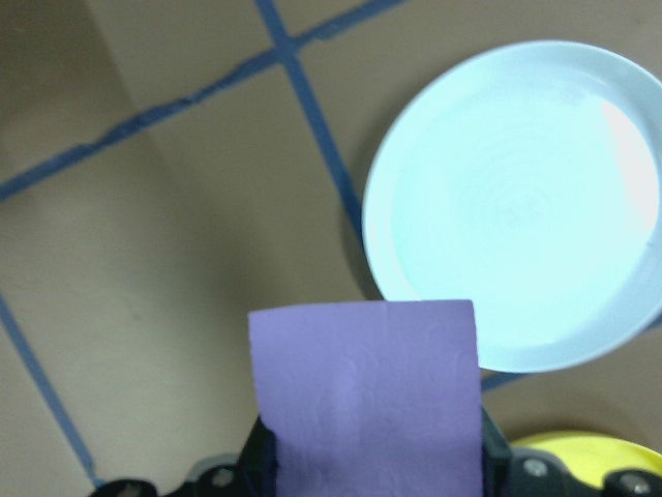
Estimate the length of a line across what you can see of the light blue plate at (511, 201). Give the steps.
Real span ≈ 18.8 cm
Opposite edges: (512, 46), (512, 371)
Span in the image = 371 - 46 = 325 px
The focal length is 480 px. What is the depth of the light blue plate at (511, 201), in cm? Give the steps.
Depth = focal length · real span / span in the image = 480 · 18.8 / 325 = 27.8 cm
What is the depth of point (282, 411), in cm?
13.0
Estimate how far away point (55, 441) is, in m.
0.33
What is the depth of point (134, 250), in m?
0.30
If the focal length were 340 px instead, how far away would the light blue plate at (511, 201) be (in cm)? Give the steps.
Depth = focal length · real span / span in the image = 340 · 18.8 / 325 = 19.7 cm
